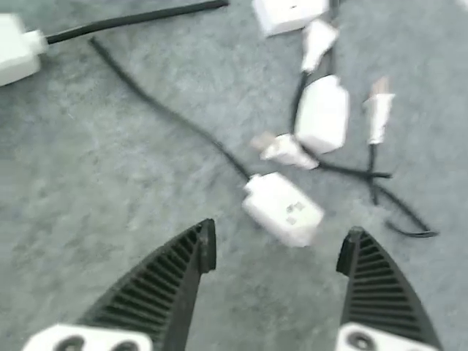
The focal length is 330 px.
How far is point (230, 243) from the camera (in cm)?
21.8
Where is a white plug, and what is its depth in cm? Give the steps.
Position in the image: (278, 206)
Edges: (248, 181), (313, 234)
Size in the image = √((313 − 248)² + (234 − 181)²) = 84 px
True size ≈ 5.6 cm
Distance from the camera = focal length × true size / size in the image = 330 × 5.6 / 84 = 22.0 cm
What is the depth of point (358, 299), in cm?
9.0
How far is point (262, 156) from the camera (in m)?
0.235
